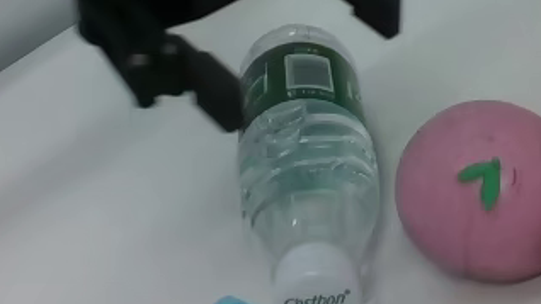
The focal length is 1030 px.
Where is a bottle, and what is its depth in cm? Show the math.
Pixel: (307, 160)
Opposite edges: (240, 188), (379, 175)
Span in the image = √((379 − 240)² + (188 − 175)²) = 140 px
True span ≈ 5.7 cm
Depth = focal length × true span ÷ span in the image = 1030 × 5.7 ÷ 140 = 41.9 cm
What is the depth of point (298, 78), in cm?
45.7
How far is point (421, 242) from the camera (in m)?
0.378
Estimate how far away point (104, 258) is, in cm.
52.1
